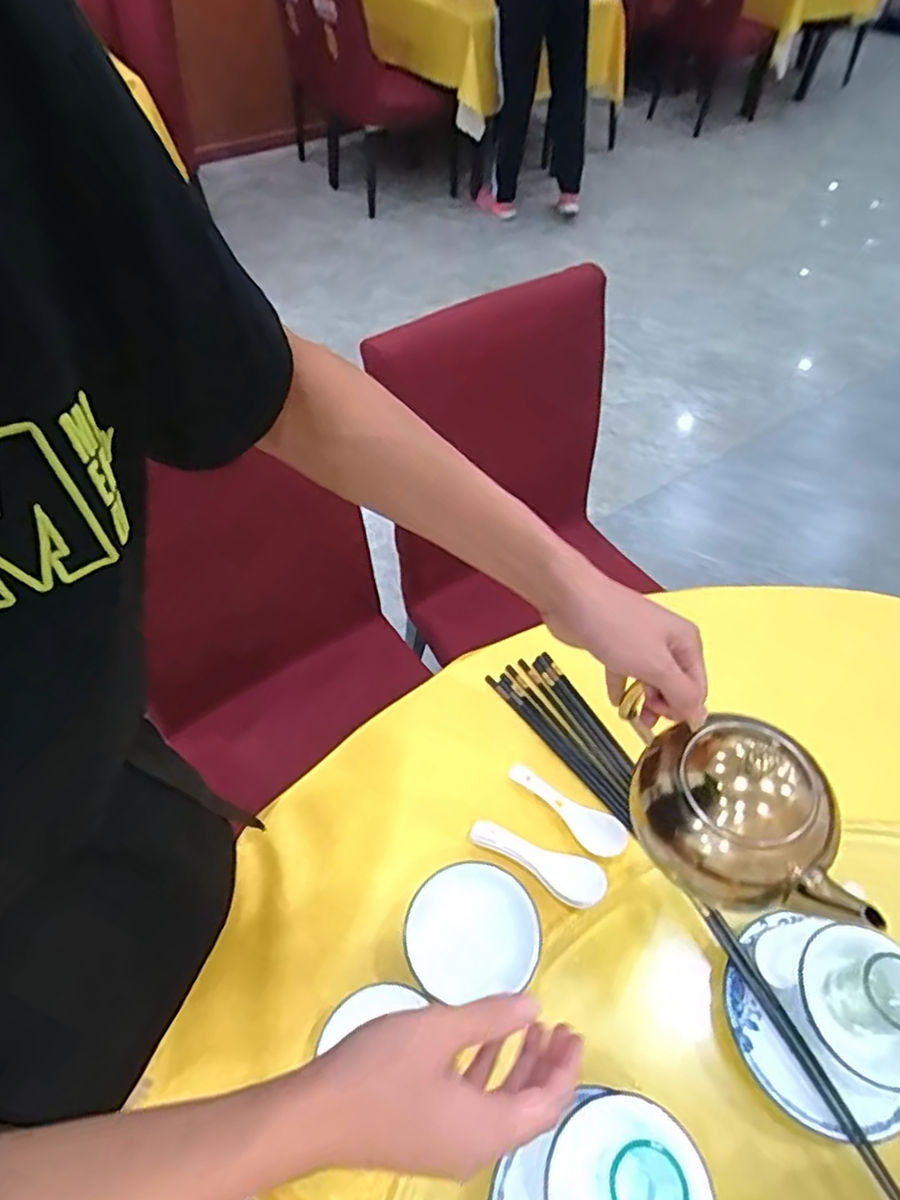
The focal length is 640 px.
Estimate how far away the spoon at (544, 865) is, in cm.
63.9
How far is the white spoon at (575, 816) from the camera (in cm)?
68.4
